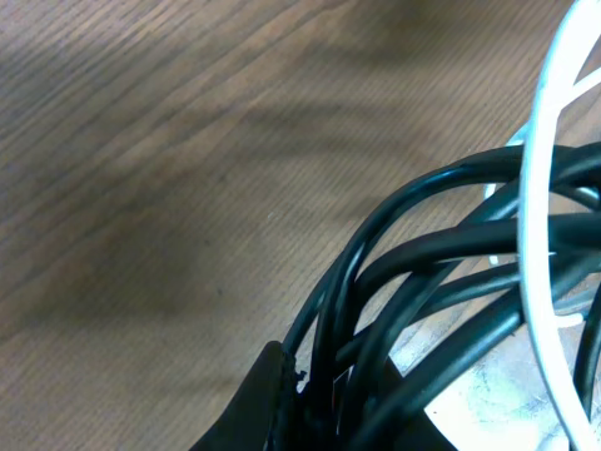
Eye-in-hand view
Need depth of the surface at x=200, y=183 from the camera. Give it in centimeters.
about 24.1 cm
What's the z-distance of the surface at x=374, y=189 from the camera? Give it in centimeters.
about 24.3 cm
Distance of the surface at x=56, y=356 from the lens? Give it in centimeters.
about 22.1 cm
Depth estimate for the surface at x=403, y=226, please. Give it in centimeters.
about 23.9 cm
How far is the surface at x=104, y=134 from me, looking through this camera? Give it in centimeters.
about 24.5 cm
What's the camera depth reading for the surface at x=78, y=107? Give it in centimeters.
about 24.8 cm
